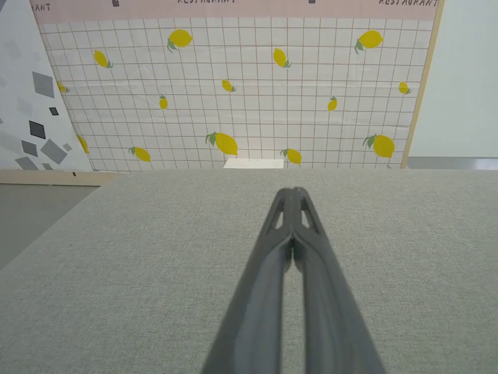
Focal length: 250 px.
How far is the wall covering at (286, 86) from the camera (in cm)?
87.7
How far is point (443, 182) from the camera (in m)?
0.405
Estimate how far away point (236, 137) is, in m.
0.954
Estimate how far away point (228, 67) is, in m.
0.828
